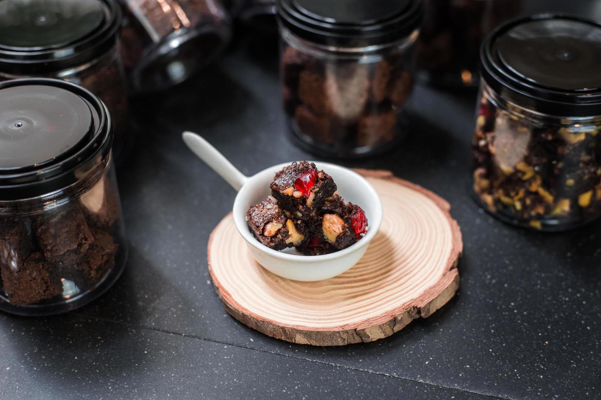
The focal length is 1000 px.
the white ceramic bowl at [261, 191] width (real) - 6.6 centimetres
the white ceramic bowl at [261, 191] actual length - 11.9 centimetres
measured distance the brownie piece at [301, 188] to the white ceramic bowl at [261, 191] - 4.8 centimetres
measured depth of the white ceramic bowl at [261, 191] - 56.8 centimetres
